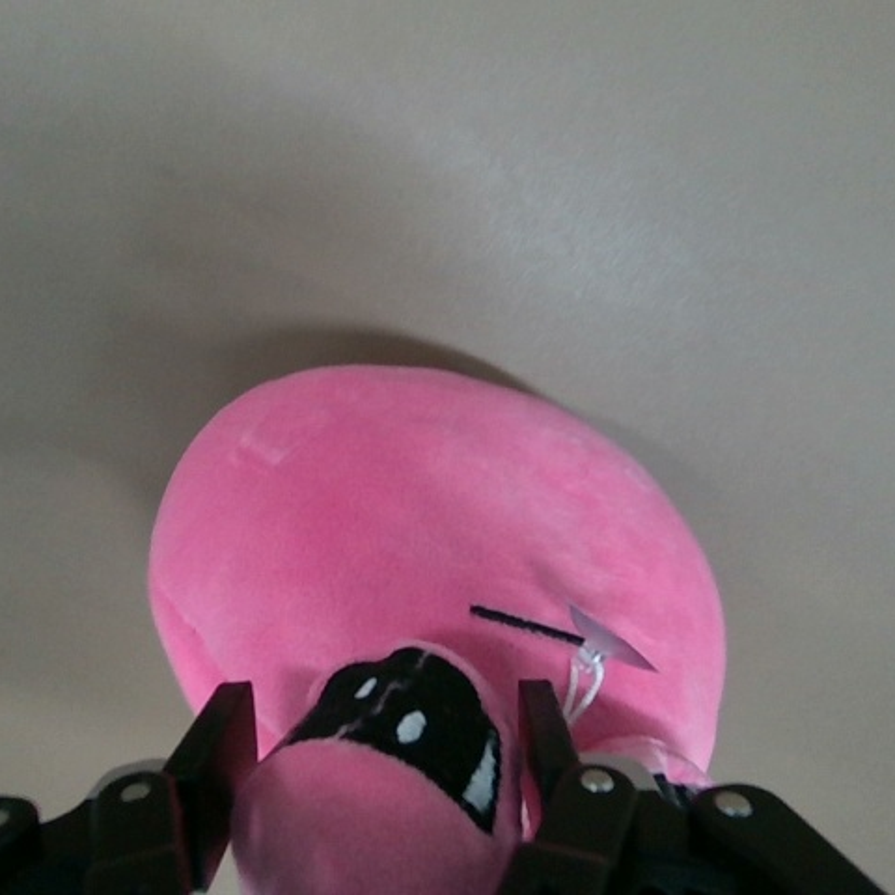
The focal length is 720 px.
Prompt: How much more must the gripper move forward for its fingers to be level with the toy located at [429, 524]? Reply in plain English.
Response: Around 34 millimeters to go.

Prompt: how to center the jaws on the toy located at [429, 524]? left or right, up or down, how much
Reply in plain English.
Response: Translate 10 millimeters to the right and 36 millimeters up.

